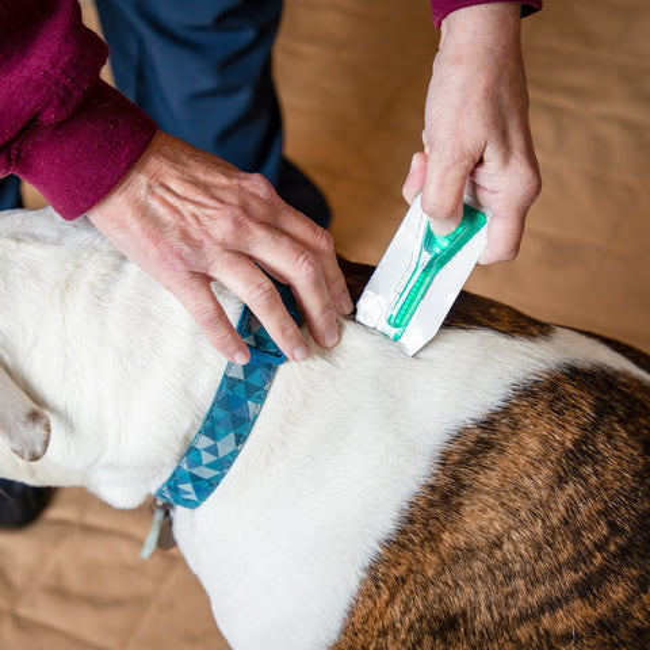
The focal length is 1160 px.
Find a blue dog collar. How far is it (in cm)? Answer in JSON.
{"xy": [221, 423], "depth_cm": 59.9}
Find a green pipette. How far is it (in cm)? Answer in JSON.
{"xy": [431, 267], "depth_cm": 62.9}
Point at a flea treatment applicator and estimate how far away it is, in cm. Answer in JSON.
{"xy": [421, 276], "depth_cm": 62.9}
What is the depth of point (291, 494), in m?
0.612
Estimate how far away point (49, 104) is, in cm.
58.6
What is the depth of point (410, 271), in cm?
63.1
